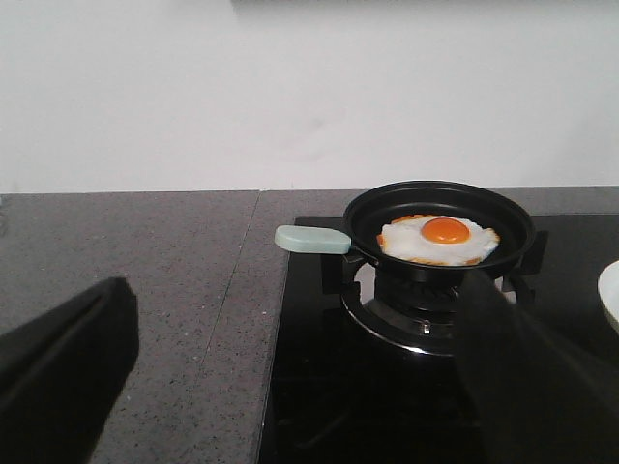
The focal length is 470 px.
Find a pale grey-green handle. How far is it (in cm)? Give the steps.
Location: (300, 239)
Edges: (274, 237), (351, 243)
Size in the image = sqrt((351 - 274)^2 + (243 - 237)^2) = 77 px
True size: about 6.3 cm
Depth = focal length * true size / size in the image = 470 * 6.3 / 77 = 38.5 cm
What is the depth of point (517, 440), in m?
0.084
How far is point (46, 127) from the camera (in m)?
0.699
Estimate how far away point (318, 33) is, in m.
0.627
